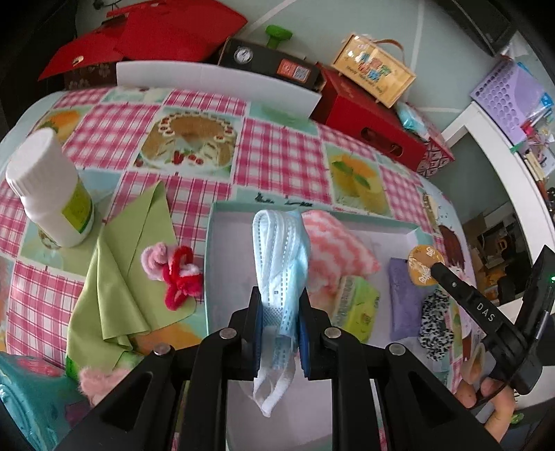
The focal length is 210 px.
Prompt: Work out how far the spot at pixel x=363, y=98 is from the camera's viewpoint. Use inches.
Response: 15.9in

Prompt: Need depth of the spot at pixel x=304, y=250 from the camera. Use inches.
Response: 4.2in

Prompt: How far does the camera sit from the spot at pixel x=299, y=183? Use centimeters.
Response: 24.7cm

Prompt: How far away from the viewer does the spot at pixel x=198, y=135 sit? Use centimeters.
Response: 22.4cm

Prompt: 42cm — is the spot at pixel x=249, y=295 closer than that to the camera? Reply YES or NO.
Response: YES

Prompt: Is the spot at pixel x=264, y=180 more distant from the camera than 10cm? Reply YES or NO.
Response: YES

